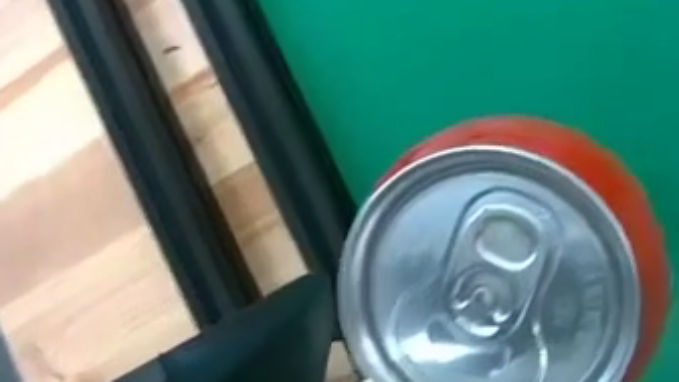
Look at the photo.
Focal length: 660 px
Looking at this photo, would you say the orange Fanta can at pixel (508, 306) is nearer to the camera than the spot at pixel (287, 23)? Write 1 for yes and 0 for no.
1
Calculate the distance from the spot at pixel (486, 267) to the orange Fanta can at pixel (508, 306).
approximately 0.8 cm
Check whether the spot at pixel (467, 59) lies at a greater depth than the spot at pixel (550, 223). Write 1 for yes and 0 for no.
1
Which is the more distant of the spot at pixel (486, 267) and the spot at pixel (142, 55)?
the spot at pixel (142, 55)
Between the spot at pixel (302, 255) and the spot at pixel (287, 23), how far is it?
approximately 9.2 cm
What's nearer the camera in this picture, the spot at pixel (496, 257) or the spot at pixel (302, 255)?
the spot at pixel (496, 257)
